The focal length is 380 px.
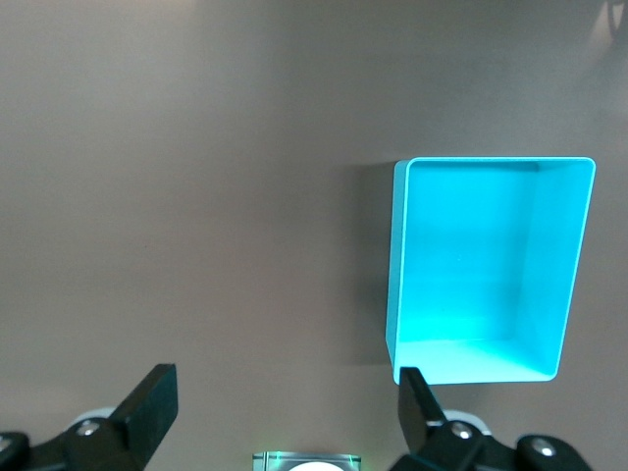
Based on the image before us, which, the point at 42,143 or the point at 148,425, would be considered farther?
the point at 42,143

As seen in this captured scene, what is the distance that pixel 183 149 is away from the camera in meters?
0.539

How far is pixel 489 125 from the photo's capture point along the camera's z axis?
547 mm

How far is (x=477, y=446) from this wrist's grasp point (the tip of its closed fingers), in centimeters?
8.5

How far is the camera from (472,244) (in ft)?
1.942

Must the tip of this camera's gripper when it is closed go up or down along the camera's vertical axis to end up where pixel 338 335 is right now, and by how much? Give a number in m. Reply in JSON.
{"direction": "down", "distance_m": 0.100}

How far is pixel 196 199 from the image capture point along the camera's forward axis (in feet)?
1.829

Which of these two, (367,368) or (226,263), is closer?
(226,263)

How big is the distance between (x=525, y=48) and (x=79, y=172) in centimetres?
65.3

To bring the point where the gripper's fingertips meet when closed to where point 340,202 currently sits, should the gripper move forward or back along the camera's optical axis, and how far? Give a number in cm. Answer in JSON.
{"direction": "forward", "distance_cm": 40.2}

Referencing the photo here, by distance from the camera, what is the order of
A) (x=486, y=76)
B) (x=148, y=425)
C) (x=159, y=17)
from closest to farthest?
(x=148, y=425) < (x=159, y=17) < (x=486, y=76)

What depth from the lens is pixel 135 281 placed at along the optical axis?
1.917 ft

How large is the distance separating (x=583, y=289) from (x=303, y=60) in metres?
0.569

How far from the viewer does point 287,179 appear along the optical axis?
1.820 ft

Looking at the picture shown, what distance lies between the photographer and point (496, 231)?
1.929 ft

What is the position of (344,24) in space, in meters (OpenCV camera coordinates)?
(0.038, -0.286, 0.507)

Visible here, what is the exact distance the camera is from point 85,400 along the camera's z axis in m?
0.634

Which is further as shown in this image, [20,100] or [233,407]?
[233,407]

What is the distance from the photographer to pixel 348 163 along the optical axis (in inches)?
21.75

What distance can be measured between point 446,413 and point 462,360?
16.0 cm

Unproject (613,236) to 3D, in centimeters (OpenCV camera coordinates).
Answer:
(47.1, 0.0, 59.6)

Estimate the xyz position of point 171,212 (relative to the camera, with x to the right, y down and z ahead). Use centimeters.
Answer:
(-21.5, -3.6, 56.1)

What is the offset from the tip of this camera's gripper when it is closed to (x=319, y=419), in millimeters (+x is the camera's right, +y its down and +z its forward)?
(16, 258, 495)

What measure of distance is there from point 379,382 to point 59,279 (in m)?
0.539

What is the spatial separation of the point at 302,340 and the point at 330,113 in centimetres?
35.5

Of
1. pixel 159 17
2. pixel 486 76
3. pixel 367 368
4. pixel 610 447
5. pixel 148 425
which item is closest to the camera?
pixel 148 425

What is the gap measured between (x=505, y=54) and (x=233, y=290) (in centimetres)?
52.4
